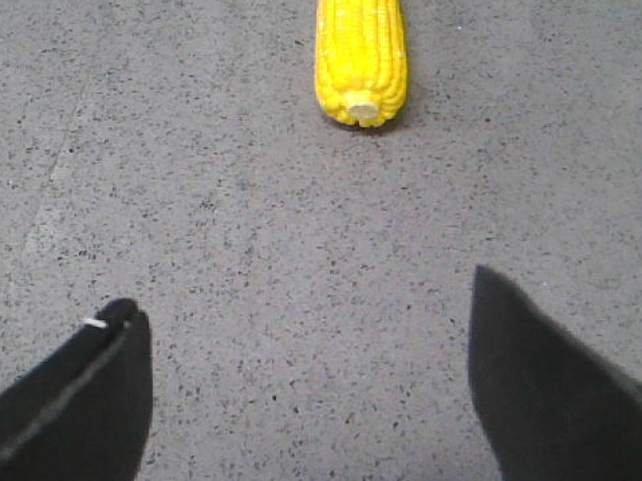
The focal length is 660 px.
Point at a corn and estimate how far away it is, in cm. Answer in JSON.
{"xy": [361, 56], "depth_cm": 35.0}
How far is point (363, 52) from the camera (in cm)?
35.1
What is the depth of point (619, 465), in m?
0.07
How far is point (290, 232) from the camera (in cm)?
33.0
